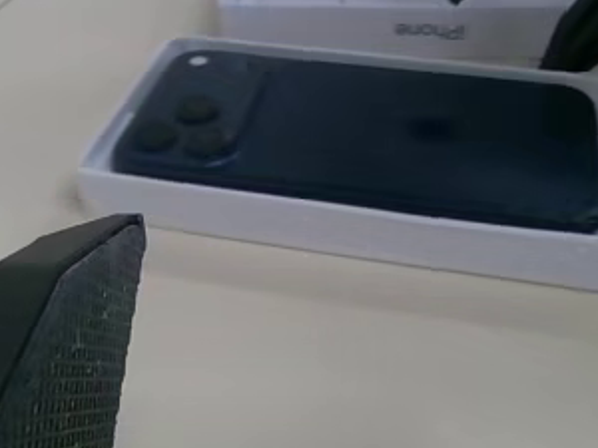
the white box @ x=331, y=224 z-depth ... 9.4 in
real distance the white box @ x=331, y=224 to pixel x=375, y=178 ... 0.8 in
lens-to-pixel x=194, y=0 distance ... 14.7 in
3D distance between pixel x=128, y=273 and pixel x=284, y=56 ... 8.2 in
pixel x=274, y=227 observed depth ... 9.6 in
